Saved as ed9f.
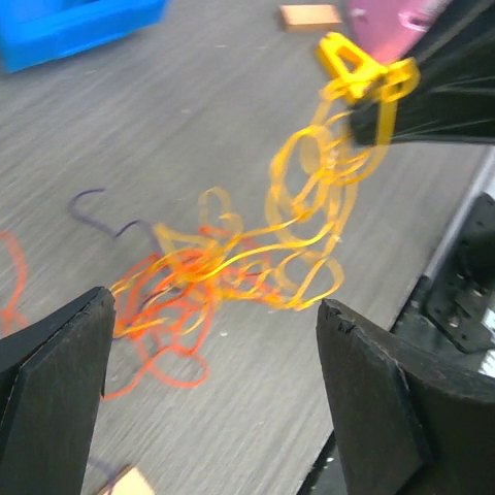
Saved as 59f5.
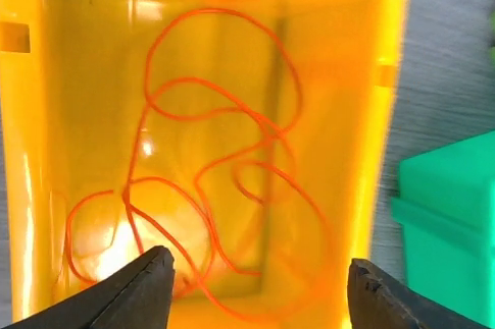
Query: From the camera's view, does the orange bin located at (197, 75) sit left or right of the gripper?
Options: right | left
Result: left
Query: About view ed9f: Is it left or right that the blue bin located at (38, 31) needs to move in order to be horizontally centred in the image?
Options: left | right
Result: right
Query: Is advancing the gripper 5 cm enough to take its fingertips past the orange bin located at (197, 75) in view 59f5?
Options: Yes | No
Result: No
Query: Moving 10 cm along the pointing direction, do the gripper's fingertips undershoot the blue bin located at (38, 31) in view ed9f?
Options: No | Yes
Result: Yes
